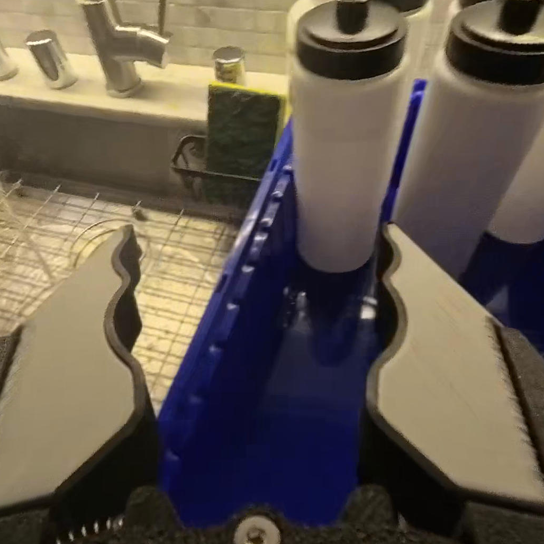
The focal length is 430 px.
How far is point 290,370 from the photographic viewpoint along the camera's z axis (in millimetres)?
350

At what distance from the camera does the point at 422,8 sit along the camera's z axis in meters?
0.296

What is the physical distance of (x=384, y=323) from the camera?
0.110 metres

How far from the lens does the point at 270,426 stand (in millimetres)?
325

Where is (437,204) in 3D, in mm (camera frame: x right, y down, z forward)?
(115, -48, 301)

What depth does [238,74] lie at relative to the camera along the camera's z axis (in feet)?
1.740

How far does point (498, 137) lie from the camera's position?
25.1cm

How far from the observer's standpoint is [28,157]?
2.308 ft

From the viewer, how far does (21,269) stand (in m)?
0.631

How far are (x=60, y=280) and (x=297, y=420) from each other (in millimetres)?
454

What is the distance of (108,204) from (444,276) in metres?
0.683

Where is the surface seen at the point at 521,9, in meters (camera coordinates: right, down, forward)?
(0.127, -0.134, 0.220)

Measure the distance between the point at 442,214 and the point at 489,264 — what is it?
0.126 meters

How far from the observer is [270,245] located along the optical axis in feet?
1.054

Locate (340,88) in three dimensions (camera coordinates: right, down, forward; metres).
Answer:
(0.039, -0.107, 0.247)
